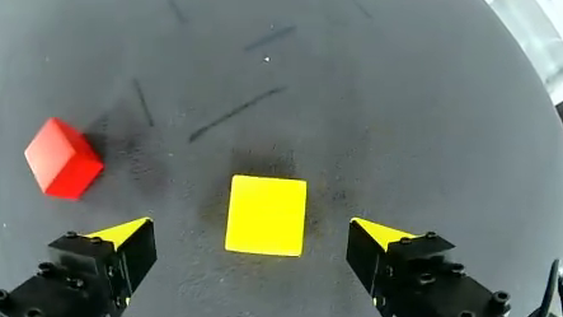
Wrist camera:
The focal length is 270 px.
Moving the yellow cube at (268, 206) only sideways to close the gap with the red cube at (65, 163), does it go left or right?
[A] left
[B] right
Answer:
A
Is it untrue that the yellow cube at (268, 206) is not left of the red cube at (65, 163)?
[A] yes
[B] no
Answer:
B
